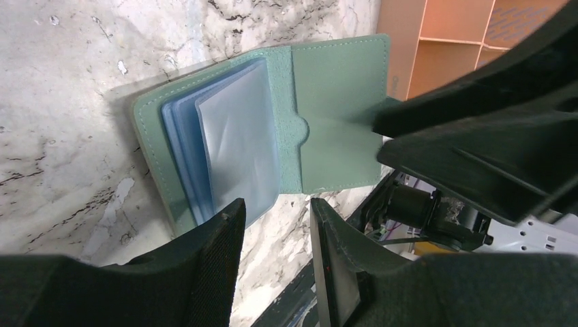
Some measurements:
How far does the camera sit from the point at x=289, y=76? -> 17.7 centimetres
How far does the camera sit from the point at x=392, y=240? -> 53.8 centimetres
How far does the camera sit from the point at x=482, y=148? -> 14.5 centimetres
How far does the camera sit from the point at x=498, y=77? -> 15.8 centimetres
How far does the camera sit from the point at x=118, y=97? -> 11.5 centimetres
